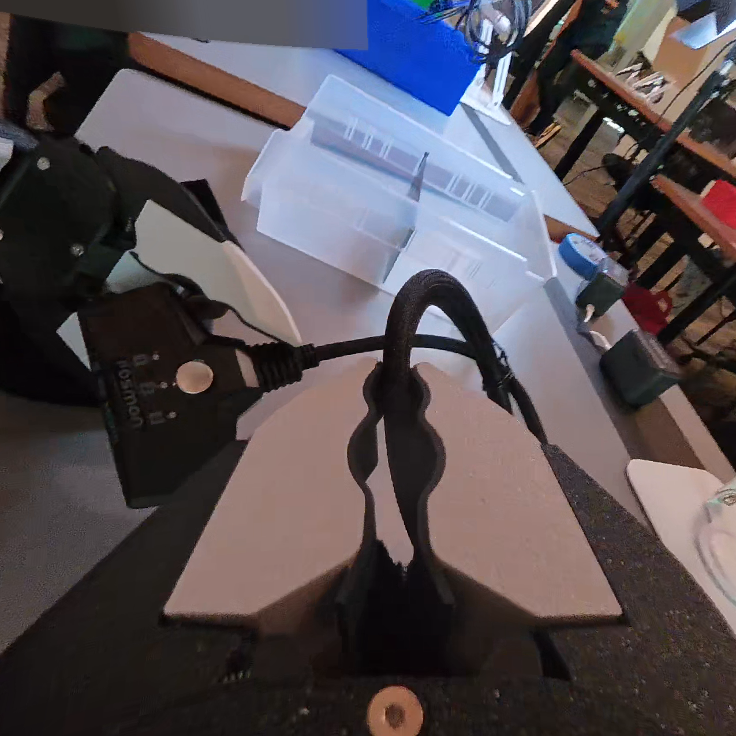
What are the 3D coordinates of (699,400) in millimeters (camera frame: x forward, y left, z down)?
(2257, -1724, 182)

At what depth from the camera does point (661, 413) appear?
0.560m

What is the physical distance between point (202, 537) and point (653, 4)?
653.1 centimetres

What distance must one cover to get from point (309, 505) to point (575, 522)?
4.6 centimetres

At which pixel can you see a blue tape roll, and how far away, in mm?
(578, 256), 748 mm

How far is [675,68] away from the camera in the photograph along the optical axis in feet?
7.692

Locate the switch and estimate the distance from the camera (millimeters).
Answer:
(149, 417), 197 millimeters

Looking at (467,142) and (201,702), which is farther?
(467,142)

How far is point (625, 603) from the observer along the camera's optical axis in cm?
6.1

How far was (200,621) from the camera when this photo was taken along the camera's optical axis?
0.063 meters

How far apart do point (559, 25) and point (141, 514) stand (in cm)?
506.0

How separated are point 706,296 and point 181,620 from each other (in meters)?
1.771

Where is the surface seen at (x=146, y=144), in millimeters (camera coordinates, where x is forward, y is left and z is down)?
(495, 213, -216)

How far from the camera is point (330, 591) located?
6.7 centimetres

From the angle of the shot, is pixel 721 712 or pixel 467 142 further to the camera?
pixel 467 142

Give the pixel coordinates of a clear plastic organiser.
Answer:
[389,213]

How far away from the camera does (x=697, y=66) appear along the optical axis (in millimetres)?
2218

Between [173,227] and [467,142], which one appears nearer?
[173,227]

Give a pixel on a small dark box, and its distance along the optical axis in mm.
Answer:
(635, 369), 527 mm

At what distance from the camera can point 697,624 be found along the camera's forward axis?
0.058 meters

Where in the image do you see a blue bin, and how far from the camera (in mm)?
(413, 45), 860 mm

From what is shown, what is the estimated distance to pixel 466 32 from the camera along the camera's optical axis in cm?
86.2

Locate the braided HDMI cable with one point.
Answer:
(410, 309)
